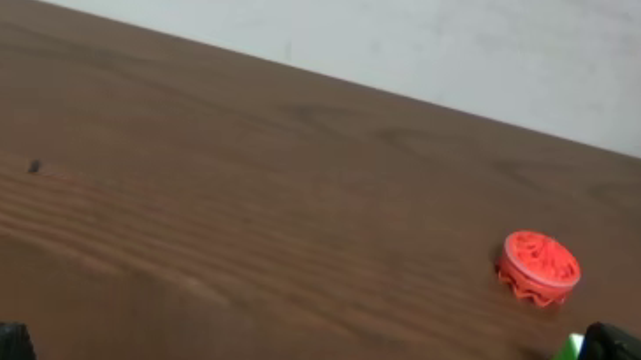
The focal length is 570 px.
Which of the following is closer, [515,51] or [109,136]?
[109,136]

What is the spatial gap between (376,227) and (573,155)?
29.0cm

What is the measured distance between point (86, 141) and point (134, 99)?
0.078 m

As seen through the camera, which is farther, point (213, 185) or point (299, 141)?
point (299, 141)

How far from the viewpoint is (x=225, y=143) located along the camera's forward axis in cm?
45.8

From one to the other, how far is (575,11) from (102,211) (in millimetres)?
466

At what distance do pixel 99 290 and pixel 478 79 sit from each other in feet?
1.436

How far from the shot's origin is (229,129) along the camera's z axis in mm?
477

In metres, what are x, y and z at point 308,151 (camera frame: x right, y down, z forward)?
(-0.011, -0.024, 0.478)

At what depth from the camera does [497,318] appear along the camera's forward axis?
37.2cm

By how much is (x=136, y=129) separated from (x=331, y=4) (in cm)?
24.1

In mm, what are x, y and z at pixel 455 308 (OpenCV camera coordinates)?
(85, 81, 370)

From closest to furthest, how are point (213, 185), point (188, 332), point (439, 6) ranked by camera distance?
1. point (188, 332)
2. point (213, 185)
3. point (439, 6)

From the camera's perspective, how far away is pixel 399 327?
0.345 metres

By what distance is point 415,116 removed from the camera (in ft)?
1.908

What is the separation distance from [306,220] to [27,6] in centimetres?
40.7

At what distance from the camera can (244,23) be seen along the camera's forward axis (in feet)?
1.922

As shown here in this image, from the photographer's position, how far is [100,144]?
0.416 m

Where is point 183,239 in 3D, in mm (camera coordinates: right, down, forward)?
(-87, 37, 359)

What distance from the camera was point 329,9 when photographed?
569mm

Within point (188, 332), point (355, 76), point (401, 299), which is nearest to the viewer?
point (188, 332)

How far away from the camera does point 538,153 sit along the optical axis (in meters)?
0.582
